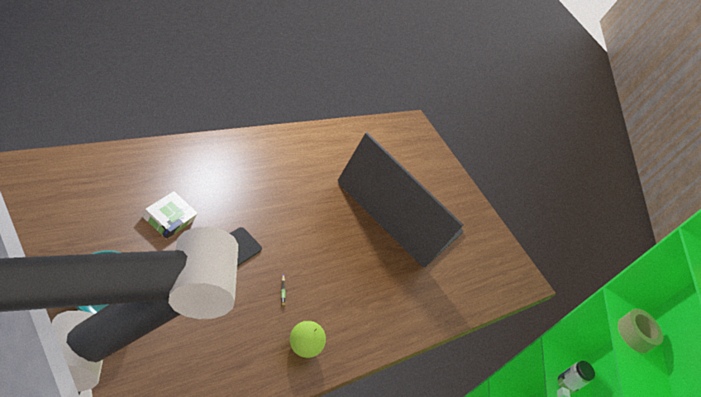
[request] Which of these is closer to the viewer: the box @ [169, 215] or the laptop @ [398, 202]?
[reply] That's the box.
[request] Which is further off, the spot at [674, 365] or the spot at [47, 286]?
[reply] The spot at [674, 365] is more distant.
[request] Estimate the camera's range to the spot at [193, 396].
[reply] I'd estimate 1.30 metres.
[request] How much extra distance from the camera does the spot at [391, 149] have compared with the spot at [181, 207]?
[reply] Estimated 0.52 metres.
[request] The spot at [423, 256] further away than the spot at [426, 170]? Reply YES or NO.
[reply] NO
